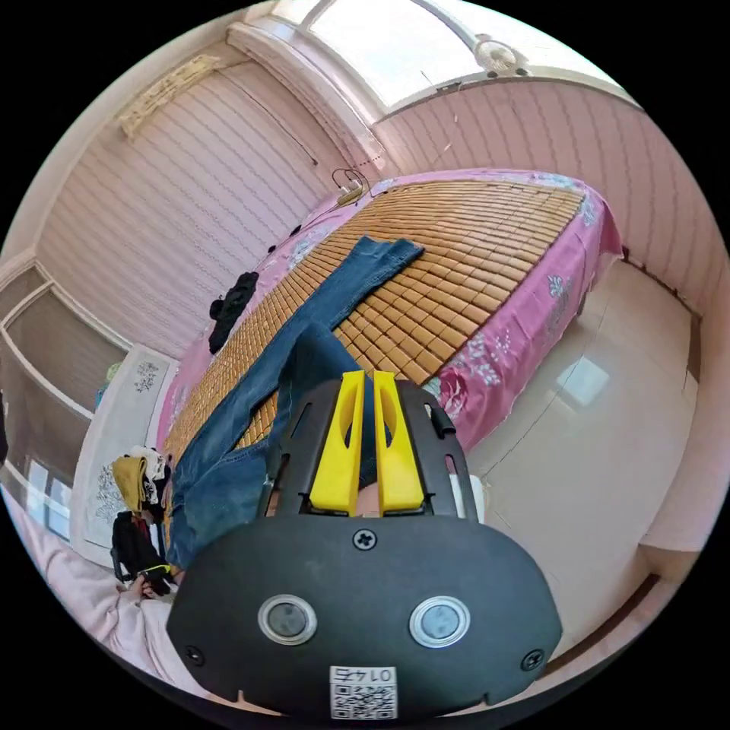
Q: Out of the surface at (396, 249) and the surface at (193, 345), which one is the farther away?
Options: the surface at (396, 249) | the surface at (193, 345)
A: the surface at (193, 345)
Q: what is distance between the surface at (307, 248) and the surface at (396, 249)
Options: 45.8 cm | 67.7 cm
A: 67.7 cm
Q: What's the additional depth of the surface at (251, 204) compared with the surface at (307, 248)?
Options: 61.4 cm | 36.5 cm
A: 36.5 cm
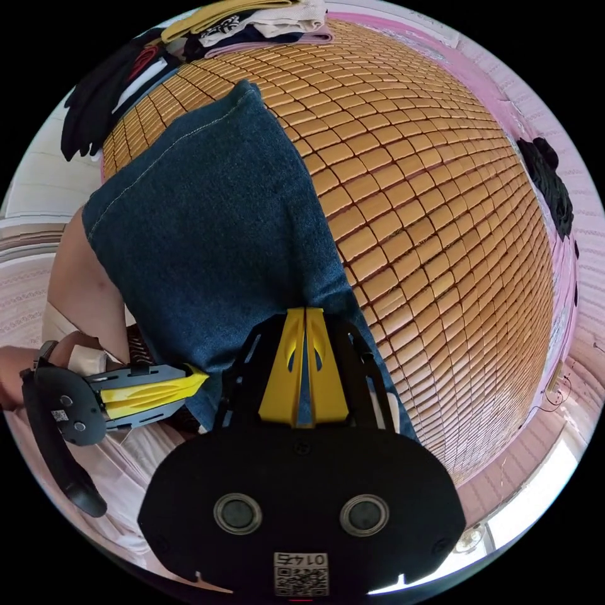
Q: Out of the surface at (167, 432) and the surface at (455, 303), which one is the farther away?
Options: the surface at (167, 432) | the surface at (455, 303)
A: the surface at (167, 432)
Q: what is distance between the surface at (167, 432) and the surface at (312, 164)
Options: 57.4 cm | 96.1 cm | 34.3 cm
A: 57.4 cm
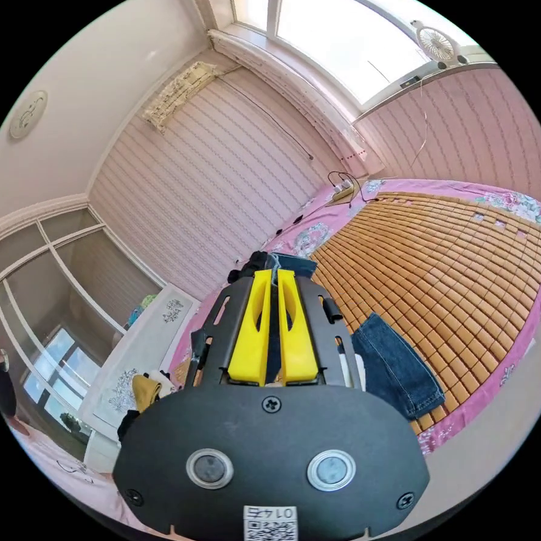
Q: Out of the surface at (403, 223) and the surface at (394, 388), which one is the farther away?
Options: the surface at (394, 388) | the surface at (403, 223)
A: the surface at (403, 223)
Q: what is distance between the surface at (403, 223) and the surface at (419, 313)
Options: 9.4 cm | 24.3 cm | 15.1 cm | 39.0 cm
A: 39.0 cm
